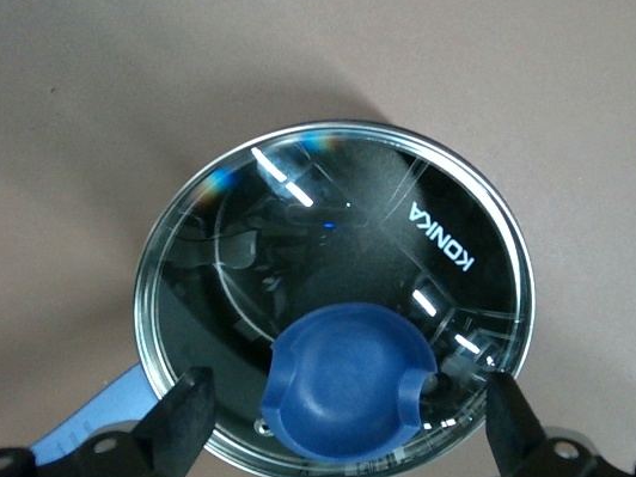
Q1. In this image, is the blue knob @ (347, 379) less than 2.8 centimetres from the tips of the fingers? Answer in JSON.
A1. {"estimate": true}

